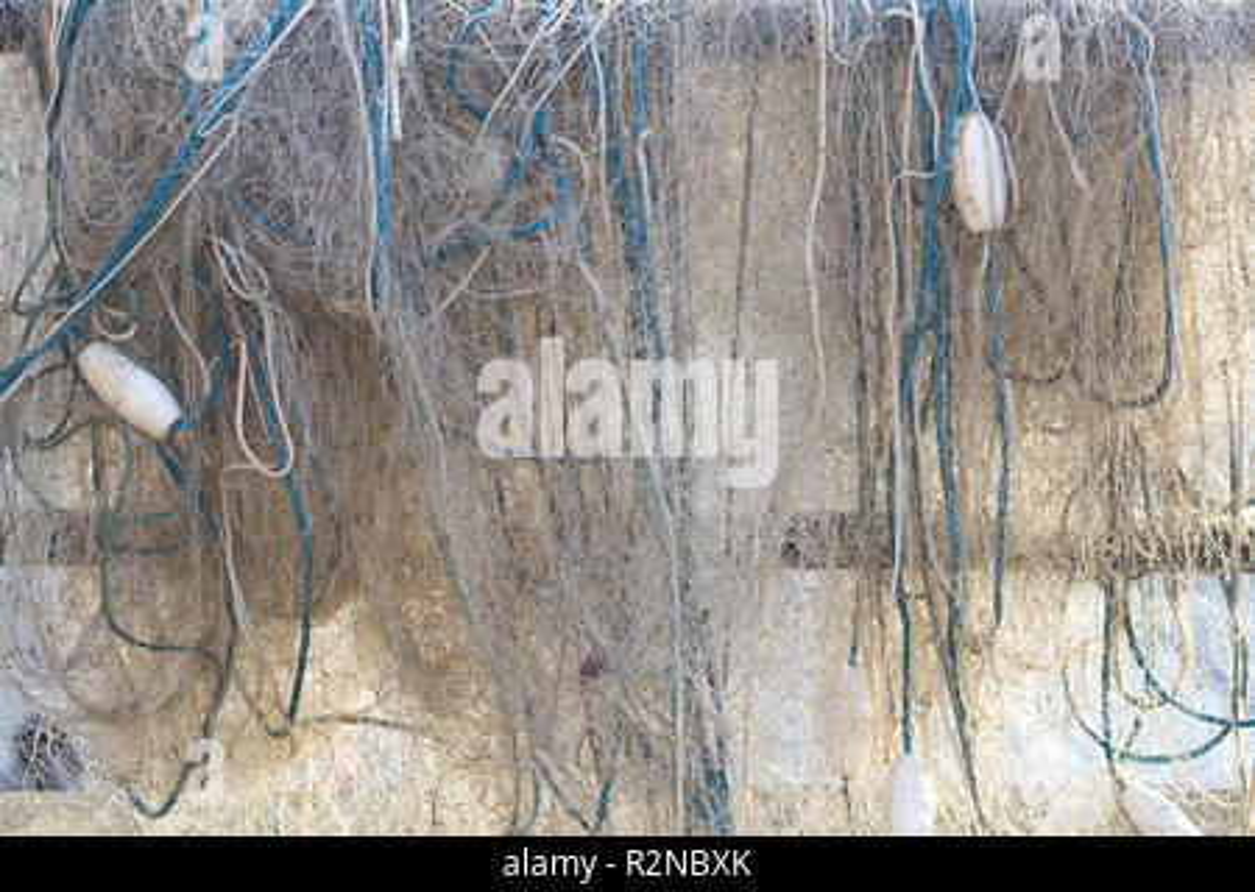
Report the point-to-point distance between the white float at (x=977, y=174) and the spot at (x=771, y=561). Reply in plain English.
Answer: They're about 0.50 m apart.
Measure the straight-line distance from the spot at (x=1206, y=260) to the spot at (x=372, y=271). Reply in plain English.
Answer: I get 0.96 m.
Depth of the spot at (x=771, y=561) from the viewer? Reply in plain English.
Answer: It's 2.26 m away.
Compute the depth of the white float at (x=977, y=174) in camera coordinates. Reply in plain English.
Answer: It's 2.12 m away.
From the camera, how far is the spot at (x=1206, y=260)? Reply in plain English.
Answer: It's 2.24 m away.
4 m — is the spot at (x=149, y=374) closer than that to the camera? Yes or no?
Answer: Yes.
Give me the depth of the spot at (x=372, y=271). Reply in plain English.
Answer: Maybe 2.12 m.
